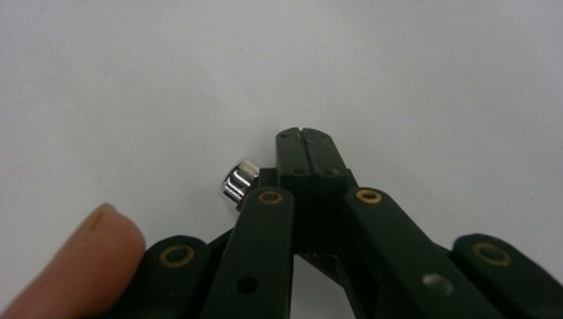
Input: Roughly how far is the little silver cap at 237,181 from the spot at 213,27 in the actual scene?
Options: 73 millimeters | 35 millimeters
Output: 73 millimeters
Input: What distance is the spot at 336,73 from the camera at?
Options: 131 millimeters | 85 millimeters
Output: 131 millimeters
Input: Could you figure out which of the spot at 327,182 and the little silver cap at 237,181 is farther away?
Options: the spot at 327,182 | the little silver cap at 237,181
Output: the little silver cap at 237,181
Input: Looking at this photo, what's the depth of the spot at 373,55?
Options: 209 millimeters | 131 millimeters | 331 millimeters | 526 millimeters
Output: 131 millimeters
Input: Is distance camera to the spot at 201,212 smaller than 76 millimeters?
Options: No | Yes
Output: No
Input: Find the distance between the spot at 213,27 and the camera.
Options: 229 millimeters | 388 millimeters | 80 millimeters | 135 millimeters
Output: 135 millimeters
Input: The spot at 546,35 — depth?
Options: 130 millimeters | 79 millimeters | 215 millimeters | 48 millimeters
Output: 130 millimeters
